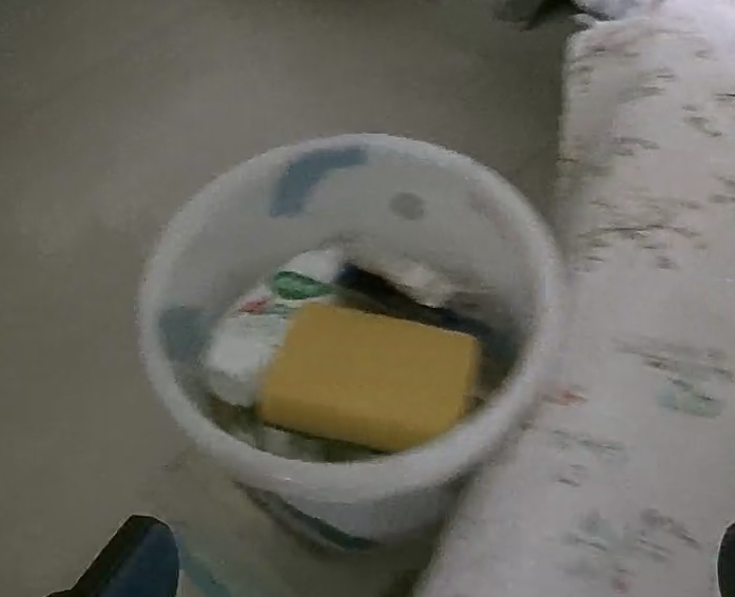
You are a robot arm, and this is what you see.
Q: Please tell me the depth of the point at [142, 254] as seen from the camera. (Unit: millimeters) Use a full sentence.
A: The z-distance from the camera to the point at [142, 254] is 677 millimeters.
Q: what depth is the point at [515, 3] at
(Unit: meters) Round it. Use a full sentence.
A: In this image, the depth of the point at [515, 3] is roughly 0.93 meters.
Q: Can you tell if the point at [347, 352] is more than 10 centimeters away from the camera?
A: yes
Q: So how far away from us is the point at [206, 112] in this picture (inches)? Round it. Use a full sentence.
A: Measured from the camera, the point at [206, 112] is 32 inches away.
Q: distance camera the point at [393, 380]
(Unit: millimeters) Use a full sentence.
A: From where the picture was taken, the point at [393, 380] is about 269 millimeters away.
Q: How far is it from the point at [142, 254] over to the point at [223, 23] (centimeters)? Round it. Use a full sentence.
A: The point at [142, 254] and the point at [223, 23] are 46 centimeters apart.
